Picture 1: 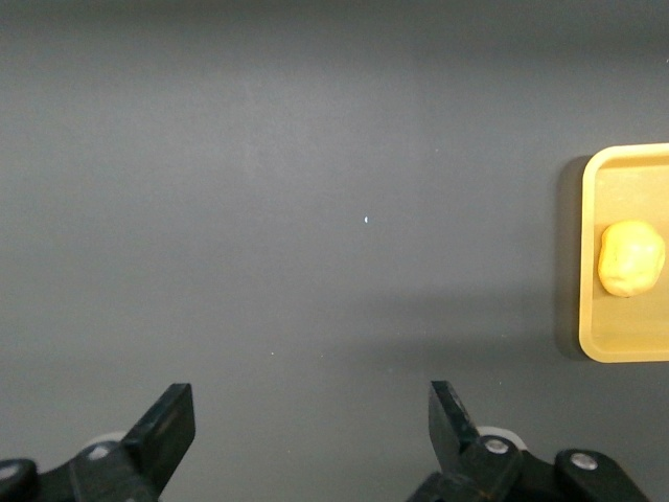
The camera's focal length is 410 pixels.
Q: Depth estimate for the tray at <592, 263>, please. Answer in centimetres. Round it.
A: 49 centimeters
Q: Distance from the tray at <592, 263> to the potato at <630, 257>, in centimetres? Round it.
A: 4 centimeters
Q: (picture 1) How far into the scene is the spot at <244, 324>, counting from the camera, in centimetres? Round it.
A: 54 centimeters
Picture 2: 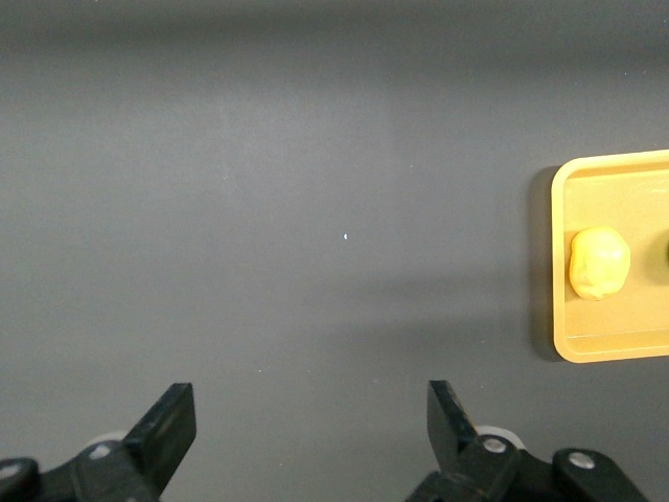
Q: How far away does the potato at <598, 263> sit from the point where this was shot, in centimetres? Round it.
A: 48 centimeters
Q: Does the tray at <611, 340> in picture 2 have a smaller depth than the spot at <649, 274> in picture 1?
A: No
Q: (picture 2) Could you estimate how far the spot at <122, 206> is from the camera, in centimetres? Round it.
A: 52 centimeters
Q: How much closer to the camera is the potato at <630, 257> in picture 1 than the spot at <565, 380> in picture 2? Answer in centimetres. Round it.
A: 10 centimeters
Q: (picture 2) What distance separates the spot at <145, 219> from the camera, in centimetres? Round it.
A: 53 centimeters
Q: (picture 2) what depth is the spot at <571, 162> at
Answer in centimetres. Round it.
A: 49 centimeters
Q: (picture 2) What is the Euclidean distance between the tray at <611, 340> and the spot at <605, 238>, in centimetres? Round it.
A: 15 centimeters
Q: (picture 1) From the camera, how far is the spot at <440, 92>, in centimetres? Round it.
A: 50 centimeters
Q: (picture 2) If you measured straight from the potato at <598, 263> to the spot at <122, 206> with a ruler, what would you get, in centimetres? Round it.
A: 60 centimeters
